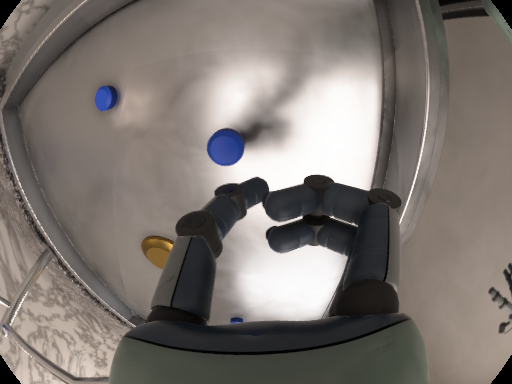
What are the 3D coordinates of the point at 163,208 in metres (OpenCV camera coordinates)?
(-0.114, 0.020, 0.205)

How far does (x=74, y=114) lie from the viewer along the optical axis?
5.32 inches

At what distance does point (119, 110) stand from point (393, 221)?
0.237 m

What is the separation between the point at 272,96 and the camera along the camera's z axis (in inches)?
5.76

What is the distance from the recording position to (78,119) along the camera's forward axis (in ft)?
0.458

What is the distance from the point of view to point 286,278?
0.911 feet

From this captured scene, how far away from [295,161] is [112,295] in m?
0.596

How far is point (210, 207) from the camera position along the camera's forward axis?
3.69 inches

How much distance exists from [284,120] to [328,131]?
0.045 metres

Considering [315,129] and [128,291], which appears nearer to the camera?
[315,129]

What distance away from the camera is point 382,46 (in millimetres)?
113

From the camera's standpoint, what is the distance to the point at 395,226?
53 mm

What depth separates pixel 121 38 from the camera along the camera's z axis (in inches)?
4.03

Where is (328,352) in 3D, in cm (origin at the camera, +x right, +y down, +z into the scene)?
(1.3, 2.8, 2.1)

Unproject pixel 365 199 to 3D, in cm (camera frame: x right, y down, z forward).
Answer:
(4.8, 0.3, 7.1)

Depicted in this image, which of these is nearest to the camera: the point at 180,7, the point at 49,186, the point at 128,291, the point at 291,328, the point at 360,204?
the point at 291,328

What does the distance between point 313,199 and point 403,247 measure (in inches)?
13.33

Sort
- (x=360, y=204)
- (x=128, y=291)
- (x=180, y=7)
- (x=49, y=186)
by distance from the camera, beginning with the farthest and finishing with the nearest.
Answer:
(x=128, y=291), (x=49, y=186), (x=180, y=7), (x=360, y=204)

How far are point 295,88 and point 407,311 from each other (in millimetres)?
2367

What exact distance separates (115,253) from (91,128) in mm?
231

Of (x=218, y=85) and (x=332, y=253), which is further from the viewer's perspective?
(x=332, y=253)

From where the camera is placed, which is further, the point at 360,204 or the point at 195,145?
the point at 195,145

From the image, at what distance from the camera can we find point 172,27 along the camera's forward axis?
10.7 centimetres
